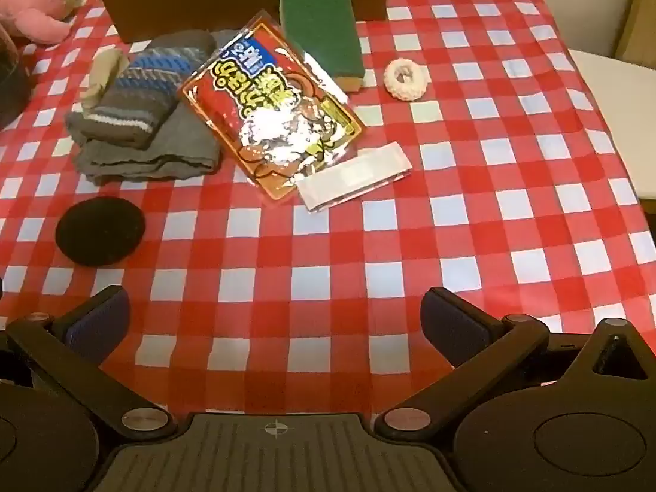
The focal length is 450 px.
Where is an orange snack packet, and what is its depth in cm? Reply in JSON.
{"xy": [270, 110], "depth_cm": 38.0}
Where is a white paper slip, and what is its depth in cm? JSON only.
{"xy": [354, 176], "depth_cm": 34.8}
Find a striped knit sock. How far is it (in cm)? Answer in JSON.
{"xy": [138, 92], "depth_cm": 40.0}
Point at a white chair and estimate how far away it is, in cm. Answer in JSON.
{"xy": [647, 127], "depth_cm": 68.9}
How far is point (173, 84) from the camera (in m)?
0.404
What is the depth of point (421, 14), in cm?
48.5
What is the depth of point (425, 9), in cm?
49.1
